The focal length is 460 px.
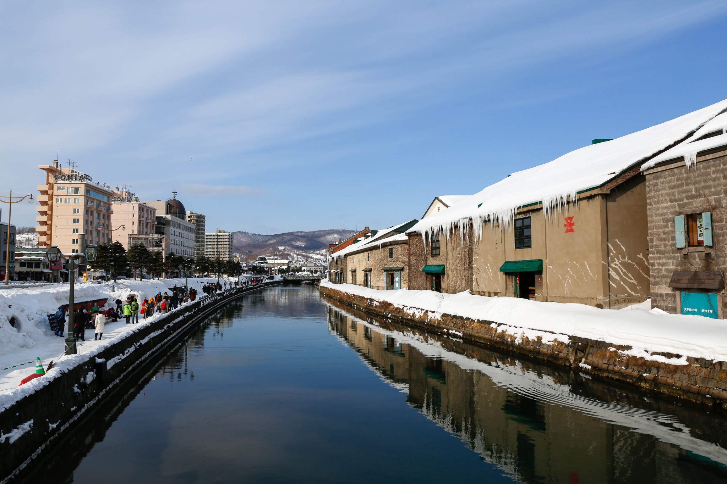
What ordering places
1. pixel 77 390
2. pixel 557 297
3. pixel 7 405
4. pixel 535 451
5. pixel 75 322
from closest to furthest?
pixel 7 405
pixel 535 451
pixel 77 390
pixel 75 322
pixel 557 297

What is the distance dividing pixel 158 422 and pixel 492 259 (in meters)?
24.1

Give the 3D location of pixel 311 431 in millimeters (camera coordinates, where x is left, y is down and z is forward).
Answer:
(1484, 5418, 13070)

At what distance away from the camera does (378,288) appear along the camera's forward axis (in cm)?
5750

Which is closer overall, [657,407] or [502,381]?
[657,407]

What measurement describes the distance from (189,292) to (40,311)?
115 ft

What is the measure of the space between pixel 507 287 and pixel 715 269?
13.9 meters

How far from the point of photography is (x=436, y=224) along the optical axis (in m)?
42.2

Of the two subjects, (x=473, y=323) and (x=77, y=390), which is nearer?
(x=77, y=390)

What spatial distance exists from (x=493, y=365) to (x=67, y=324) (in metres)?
23.4

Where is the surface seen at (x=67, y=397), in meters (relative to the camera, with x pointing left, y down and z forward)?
(8.59, 4.52, 13.31)

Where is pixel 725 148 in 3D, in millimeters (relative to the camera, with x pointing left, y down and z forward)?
(-13542, -3490, 17125)

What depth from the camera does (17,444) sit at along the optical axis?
998cm

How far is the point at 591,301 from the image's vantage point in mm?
23203

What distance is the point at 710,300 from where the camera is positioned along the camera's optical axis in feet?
57.8

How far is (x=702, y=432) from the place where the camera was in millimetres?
12250

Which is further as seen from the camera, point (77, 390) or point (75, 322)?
point (75, 322)

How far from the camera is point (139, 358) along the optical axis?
76.2 feet

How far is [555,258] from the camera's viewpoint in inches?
1025

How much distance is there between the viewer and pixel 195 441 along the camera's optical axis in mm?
12312

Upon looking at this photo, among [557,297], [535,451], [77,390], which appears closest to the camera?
[535,451]

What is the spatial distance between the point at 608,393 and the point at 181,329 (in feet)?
102

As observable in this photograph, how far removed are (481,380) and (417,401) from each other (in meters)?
3.76
